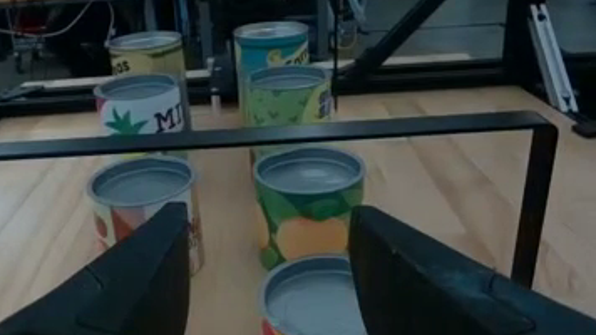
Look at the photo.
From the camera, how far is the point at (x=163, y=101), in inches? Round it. Close to 15 in.
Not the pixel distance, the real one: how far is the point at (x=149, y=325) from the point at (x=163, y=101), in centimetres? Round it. ~33 cm
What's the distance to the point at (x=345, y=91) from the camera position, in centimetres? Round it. The depth is 77 cm.
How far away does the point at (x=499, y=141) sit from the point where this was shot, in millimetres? Roughly 606 mm.
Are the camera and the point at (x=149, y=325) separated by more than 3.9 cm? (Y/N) Y.
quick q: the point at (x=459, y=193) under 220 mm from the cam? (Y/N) N.
